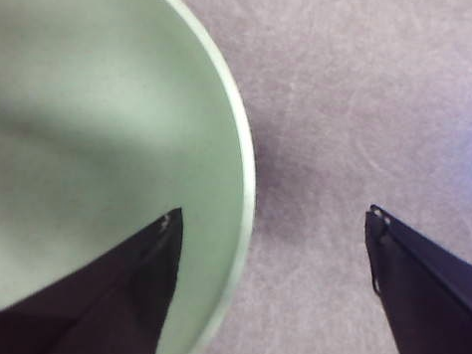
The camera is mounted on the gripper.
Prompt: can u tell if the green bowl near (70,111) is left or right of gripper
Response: From what I can see, left.

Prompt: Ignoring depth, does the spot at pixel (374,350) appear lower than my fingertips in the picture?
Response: Yes.

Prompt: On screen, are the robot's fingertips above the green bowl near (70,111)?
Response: No.

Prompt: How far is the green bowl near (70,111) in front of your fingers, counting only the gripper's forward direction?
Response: Roughly 8.0 centimetres.

